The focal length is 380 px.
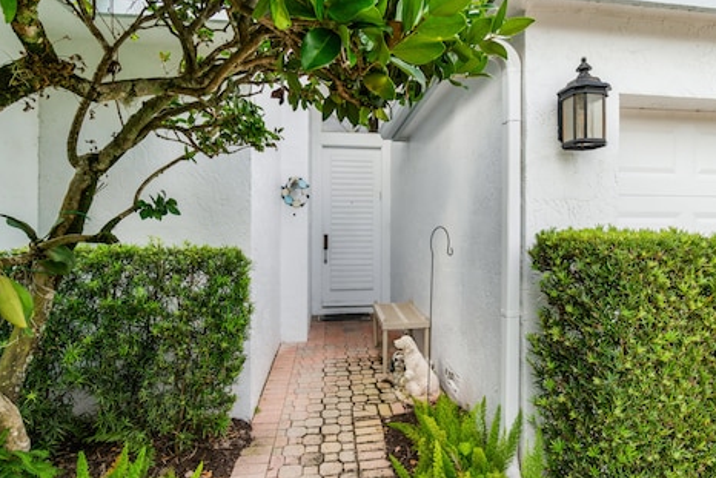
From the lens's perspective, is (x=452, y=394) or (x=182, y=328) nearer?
(x=182, y=328)

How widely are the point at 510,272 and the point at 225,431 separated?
258 cm

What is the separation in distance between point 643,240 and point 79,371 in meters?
3.77

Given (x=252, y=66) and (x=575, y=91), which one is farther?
(x=575, y=91)

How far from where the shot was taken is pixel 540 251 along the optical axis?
235 centimetres

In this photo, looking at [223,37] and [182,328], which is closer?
[182,328]

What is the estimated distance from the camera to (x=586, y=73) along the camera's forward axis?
2.29 m

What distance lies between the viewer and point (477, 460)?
2.36m

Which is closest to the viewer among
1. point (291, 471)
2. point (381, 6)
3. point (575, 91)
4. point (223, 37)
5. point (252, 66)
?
point (381, 6)

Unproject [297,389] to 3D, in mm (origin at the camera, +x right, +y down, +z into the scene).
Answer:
(-643, 1676, 4384)

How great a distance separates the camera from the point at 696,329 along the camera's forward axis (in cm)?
197

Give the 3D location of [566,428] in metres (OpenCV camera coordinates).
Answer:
(1.23, 1.11, 2.15)

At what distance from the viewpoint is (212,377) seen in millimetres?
3107

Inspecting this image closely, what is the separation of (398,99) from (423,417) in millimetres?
2285

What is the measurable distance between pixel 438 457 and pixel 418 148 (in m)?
4.16

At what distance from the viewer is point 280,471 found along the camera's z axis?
9.76 ft

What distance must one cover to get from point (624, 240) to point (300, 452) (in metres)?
2.86

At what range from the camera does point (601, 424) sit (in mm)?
1983

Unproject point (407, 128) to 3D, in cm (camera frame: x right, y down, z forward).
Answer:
(76, -161, 545)

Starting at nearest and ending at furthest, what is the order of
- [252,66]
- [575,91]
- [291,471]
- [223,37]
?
[252,66]
[575,91]
[291,471]
[223,37]

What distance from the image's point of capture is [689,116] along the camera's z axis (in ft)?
8.94

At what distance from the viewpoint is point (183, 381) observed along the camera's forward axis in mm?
3056

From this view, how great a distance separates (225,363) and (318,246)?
4554 millimetres
